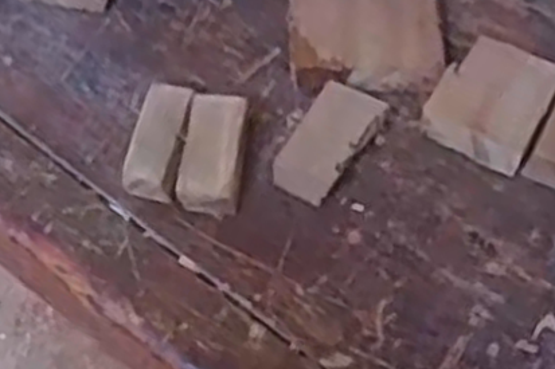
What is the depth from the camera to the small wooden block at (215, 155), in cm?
26.3
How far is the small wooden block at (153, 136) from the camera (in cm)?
26.4
